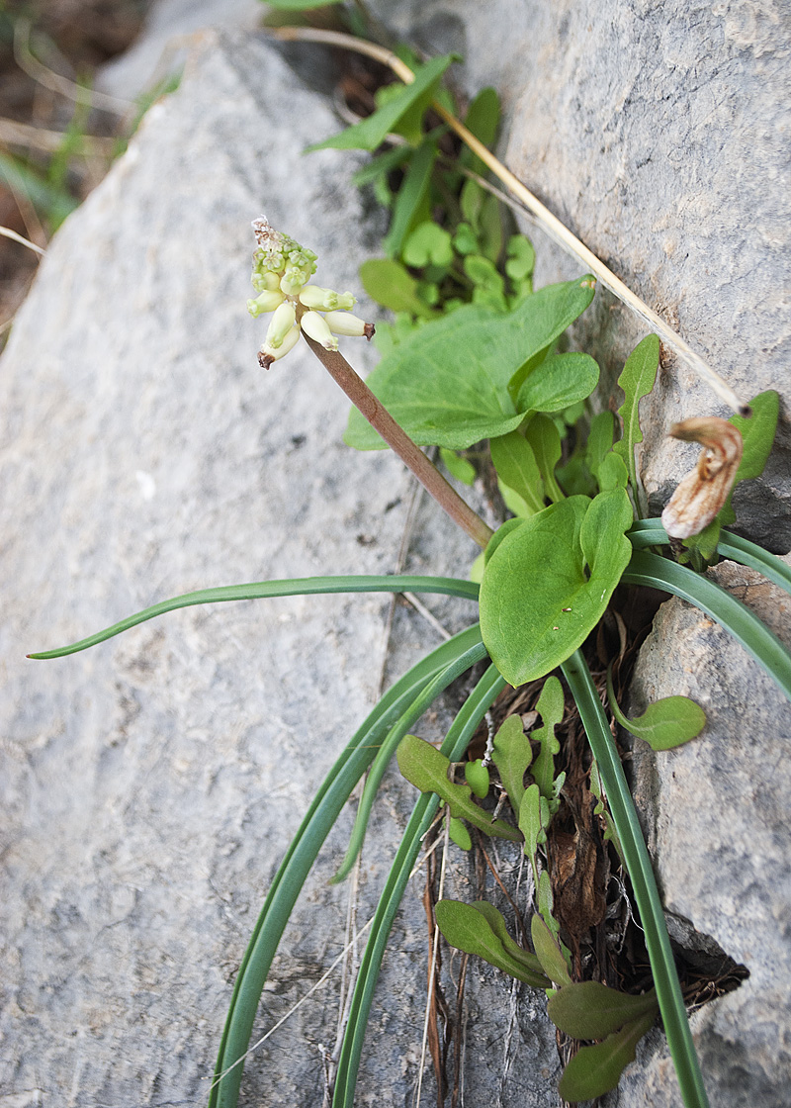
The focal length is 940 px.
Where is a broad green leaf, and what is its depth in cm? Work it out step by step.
Position in the image: (467, 369)
Opposite edges: (349, 444), (588, 287)
Size in pixels = sqrt((588 - 349)**2 + (444 - 287)**2) = 286 px
Physical size ~ 6.0 cm
Depth = focal length * physical size / size in pixels = 940 * 6.0 / 286 = 19.7 cm
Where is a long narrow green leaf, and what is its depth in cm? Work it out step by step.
Position in the image: (281, 592)
Opposite edges: (28, 655), (477, 585)
Size in pixels = sqrt((477 - 28)**2 + (655 - 585)**2) = 454 px
Physical size ~ 9.1 cm
Depth = focal length * physical size / size in pixels = 940 * 9.1 / 454 = 18.8 cm
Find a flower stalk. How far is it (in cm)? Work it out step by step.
Position in the image: (402, 442)
Opposite edges: (303, 331), (486, 544)
Size in pixels = sqrt((486 - 303)**2 + (544 - 331)**2) = 281 px
Physical size ~ 5.2 cm
Depth = focal length * physical size / size in pixels = 940 * 5.2 / 281 = 17.4 cm
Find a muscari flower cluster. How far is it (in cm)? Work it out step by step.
Position in the image: (296, 297)
Opposite edges: (253, 221), (330, 349)
Size in pixels = sqrt((330 - 253)**2 + (349 - 221)**2) = 149 px
Physical size ~ 2.4 cm
Depth = focal length * physical size / size in pixels = 940 * 2.4 / 149 = 15.1 cm
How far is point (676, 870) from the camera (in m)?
0.16
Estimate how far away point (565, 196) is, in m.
0.21
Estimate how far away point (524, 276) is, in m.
0.23
